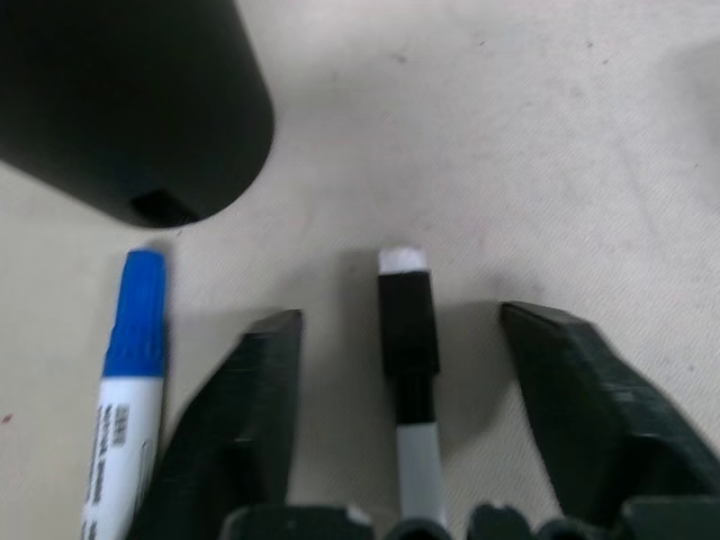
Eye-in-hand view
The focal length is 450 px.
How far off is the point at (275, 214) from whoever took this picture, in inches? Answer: About 5.0 in
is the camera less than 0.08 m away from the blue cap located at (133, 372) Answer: Nope
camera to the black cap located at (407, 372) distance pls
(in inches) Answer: About 4.0 in
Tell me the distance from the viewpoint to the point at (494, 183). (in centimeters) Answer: About 12.4 cm
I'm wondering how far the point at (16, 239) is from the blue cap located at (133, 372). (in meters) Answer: About 0.064 m
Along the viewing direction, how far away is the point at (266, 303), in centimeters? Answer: About 12.0 cm
